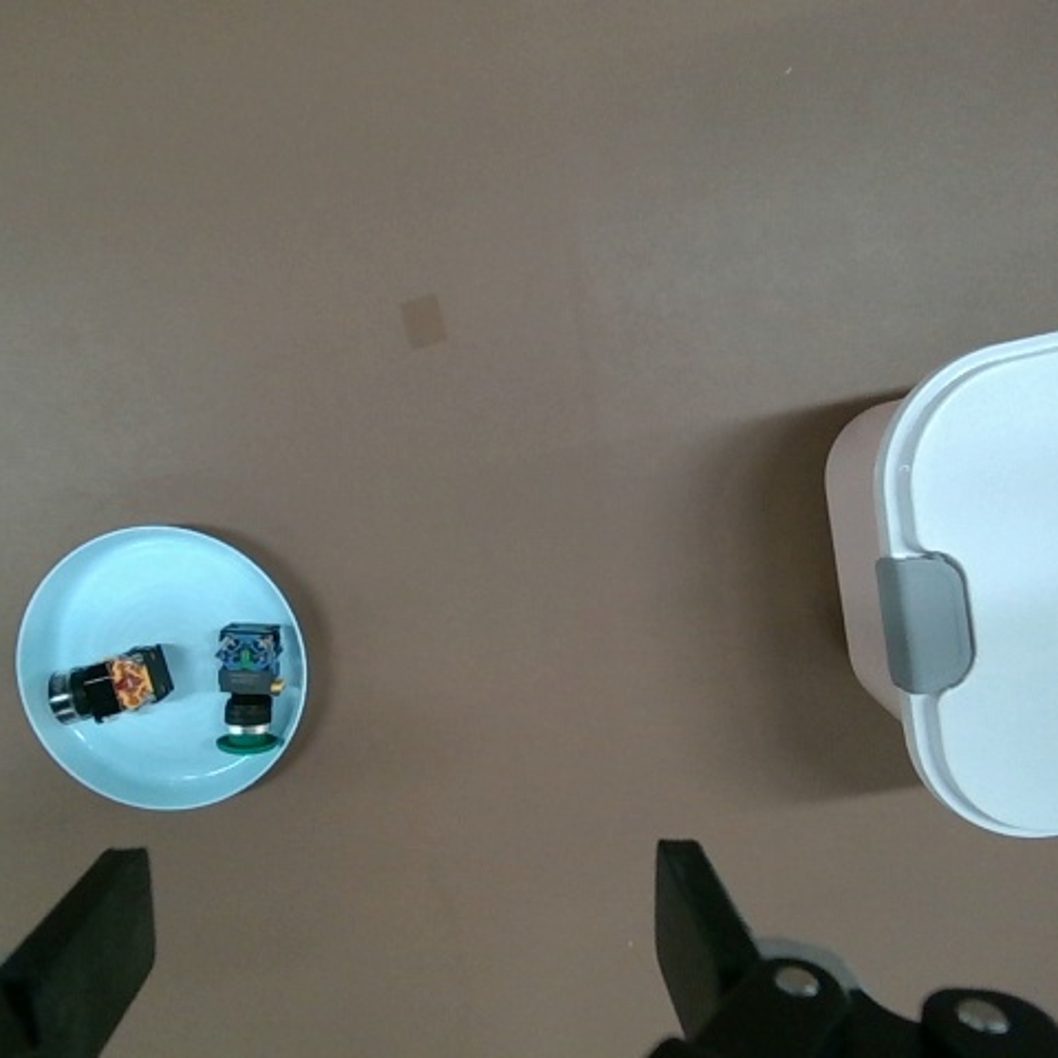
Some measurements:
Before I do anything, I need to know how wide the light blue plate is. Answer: Approx. 7.2 inches.
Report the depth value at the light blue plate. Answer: Approx. 21.6 inches.
